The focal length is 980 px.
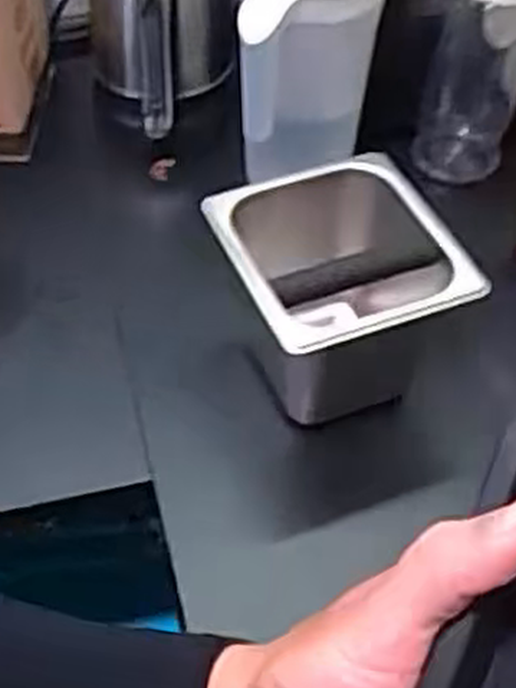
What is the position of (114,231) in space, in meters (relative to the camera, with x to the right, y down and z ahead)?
(-0.143, -0.110, 0.968)

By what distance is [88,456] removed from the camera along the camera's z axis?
2.652 ft

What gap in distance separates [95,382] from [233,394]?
0.419ft

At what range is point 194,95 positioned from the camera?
1.032 metres

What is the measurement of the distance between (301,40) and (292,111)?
0.079 metres

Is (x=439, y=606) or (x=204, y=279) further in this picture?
(x=204, y=279)

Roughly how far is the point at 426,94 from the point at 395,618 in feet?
2.733

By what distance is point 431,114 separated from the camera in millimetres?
1036

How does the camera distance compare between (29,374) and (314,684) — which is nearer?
(314,684)

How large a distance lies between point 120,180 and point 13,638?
651 millimetres

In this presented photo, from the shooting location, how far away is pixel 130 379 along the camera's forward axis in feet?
2.873

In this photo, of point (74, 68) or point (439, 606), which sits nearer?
point (439, 606)

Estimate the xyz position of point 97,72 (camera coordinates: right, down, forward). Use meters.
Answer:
(-0.175, -0.293, 1.061)

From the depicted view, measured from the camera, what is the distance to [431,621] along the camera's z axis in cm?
27.2

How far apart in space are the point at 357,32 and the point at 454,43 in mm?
185

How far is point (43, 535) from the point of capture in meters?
0.778

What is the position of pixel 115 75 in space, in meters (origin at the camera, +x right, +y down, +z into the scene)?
(-0.147, -0.275, 1.009)

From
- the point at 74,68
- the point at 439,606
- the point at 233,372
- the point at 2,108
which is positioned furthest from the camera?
the point at 74,68

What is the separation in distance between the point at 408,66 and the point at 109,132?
322 millimetres

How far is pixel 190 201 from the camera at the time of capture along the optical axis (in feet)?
3.156

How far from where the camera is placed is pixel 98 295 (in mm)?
931

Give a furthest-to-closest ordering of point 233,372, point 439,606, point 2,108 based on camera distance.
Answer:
1. point 2,108
2. point 233,372
3. point 439,606

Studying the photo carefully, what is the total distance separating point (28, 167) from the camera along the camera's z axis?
1009 mm
